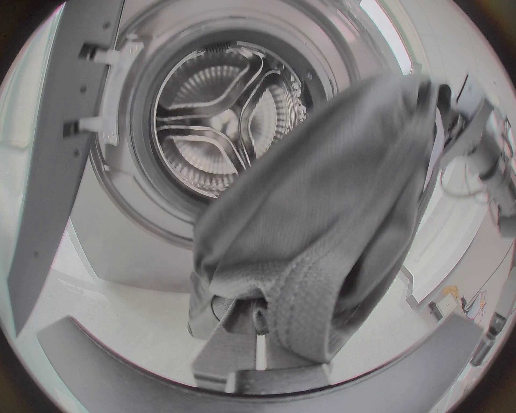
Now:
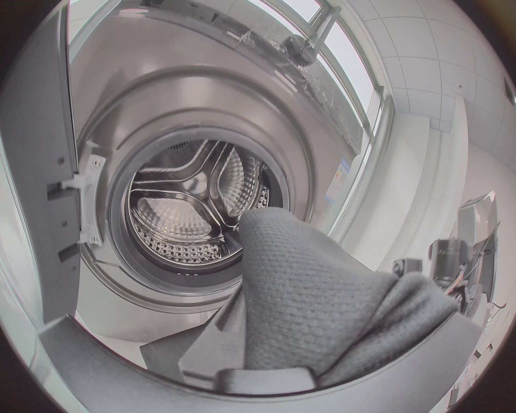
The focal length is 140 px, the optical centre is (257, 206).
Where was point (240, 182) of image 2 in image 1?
[272, 125]
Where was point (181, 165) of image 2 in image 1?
[213, 100]
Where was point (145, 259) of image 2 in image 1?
[164, 176]
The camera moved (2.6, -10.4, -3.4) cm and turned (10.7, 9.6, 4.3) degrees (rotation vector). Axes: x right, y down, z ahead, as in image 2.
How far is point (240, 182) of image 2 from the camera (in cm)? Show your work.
In image 1: (272, 125)
Lens distortion: too large to triangulate
Estimated depth ≈ 52.7 cm
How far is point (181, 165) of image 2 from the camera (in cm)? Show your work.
In image 1: (213, 100)
Lens distortion: too large to triangulate
Estimated depth ≈ 39.7 cm
